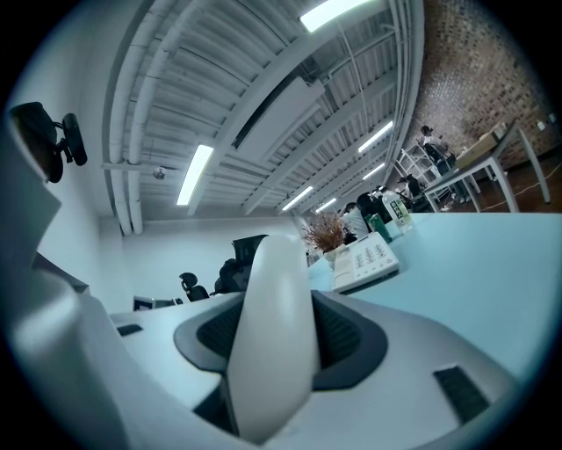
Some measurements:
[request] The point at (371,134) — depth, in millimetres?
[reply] 3102 mm
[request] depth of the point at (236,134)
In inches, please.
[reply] 64.4 in
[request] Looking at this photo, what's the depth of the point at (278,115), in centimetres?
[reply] 161.2 cm
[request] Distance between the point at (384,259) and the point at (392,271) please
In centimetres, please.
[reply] 3.5 cm
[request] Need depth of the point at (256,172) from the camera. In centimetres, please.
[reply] 304.5 cm
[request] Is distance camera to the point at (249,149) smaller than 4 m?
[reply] yes
